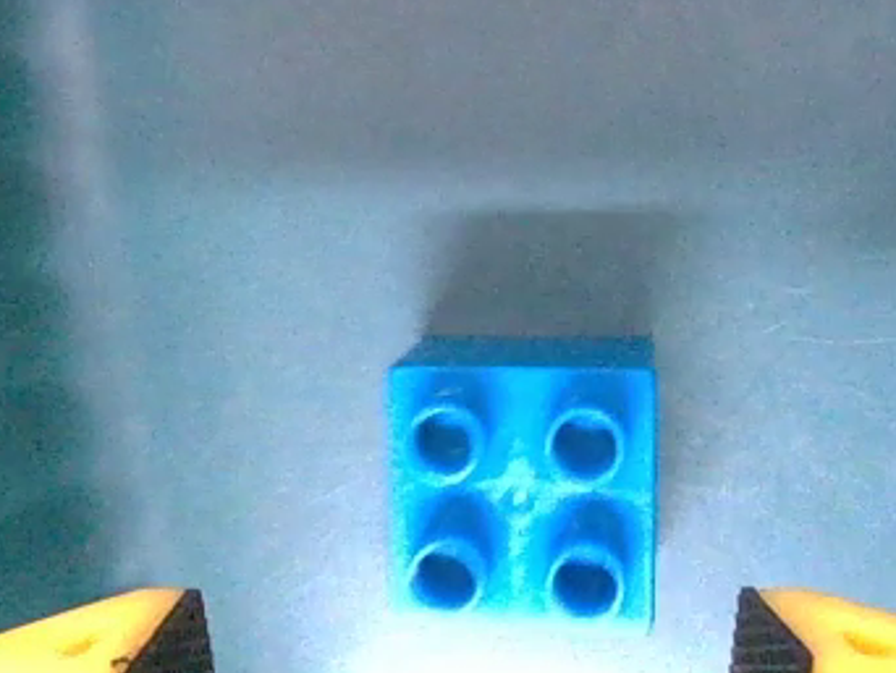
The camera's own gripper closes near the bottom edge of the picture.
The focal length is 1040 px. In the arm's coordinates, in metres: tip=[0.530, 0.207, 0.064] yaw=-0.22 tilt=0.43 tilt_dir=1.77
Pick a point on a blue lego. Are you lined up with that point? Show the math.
Blue lego: at (525, 480)
Spot straight below the gripper: (512, 546)
Error right in the picture ≈ 0.002 m
Error up in the picture ≈ 0.008 m
Picture right, in the arm's axes = (cos(yaw), sin(yaw)) = (cos(-0.22), sin(-0.22)) = (0.976, -0.218)
Picture up, in the arm's axes = (-sin(yaw), cos(yaw)) = (0.218, 0.976)
Move = error right × picture right + error up × picture up = 0.002 × (0.976, -0.218) + 0.008 × (0.218, 0.976) = (0.004, 0.007) m
Goal = tip + move = (0.530, 0.207) + (0.004, 0.007) = (0.534, 0.214) m
Length of the move = √(0.004² + 0.007²) = 0.008 m
Lined up (within 0.02 m)? 0.008 < 0.02, so yes
